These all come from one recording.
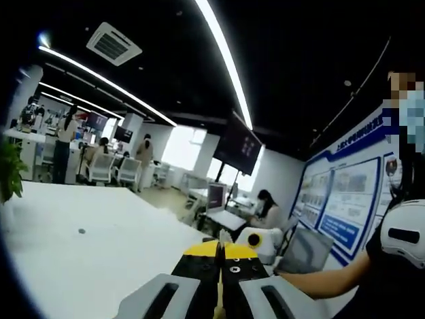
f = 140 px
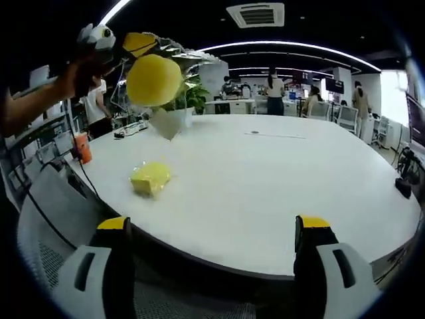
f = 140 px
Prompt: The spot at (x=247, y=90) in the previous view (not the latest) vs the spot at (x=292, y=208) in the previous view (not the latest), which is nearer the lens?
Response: the spot at (x=247, y=90) in the previous view (not the latest)

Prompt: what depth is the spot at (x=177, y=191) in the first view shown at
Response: 4.98 metres

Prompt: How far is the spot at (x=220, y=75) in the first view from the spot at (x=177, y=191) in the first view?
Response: 4.03 metres

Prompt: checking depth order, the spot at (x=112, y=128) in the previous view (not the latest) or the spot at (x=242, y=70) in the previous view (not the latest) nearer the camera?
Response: the spot at (x=242, y=70) in the previous view (not the latest)

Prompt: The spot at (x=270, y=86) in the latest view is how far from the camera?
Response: 2.33 metres

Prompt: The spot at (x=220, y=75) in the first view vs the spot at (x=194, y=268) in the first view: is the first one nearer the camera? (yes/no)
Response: no

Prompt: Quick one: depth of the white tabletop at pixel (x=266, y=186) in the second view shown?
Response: 0.29 metres

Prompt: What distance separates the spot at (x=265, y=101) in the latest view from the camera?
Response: 2.88 metres

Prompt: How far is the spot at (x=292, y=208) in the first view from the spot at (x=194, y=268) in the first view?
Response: 4.60 metres

